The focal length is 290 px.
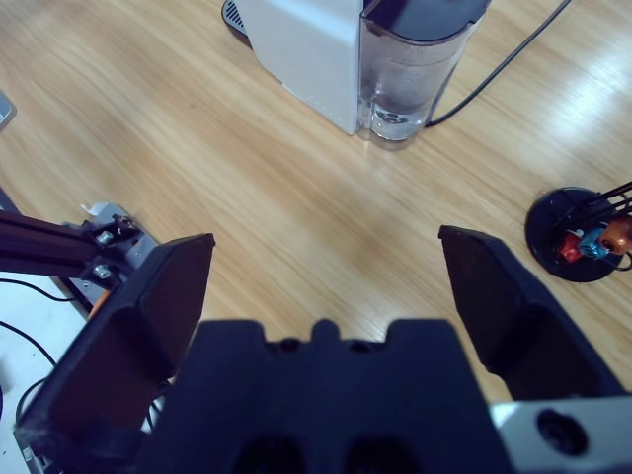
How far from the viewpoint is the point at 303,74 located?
1.109ft

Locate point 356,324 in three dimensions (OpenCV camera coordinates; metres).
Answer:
(0.038, 0.086, 0.342)

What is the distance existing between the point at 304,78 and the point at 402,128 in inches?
5.07

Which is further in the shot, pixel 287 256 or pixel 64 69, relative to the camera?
pixel 64 69

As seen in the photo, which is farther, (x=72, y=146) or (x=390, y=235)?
(x=72, y=146)

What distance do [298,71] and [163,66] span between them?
9.09 inches

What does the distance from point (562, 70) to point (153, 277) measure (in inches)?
20.40

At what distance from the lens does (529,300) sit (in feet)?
0.244

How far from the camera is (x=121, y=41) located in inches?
17.29

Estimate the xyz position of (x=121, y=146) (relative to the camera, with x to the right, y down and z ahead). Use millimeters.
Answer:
(-284, -146, 409)

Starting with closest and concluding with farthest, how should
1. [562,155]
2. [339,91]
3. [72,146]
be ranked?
[339,91] < [562,155] < [72,146]

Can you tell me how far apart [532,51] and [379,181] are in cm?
26.9

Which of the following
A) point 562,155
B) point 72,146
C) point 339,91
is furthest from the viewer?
point 72,146

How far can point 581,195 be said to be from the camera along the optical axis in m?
0.335

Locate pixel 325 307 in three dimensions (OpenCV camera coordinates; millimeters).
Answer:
(1, 68, 349)

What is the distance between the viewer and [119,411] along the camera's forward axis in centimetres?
7.0

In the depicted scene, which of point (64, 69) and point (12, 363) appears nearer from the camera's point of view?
point (12, 363)

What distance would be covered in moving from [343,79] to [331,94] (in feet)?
0.130

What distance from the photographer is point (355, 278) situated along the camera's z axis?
352mm

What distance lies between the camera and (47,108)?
1.418 ft

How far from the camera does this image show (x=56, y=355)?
37.0cm

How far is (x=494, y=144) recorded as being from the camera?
364mm
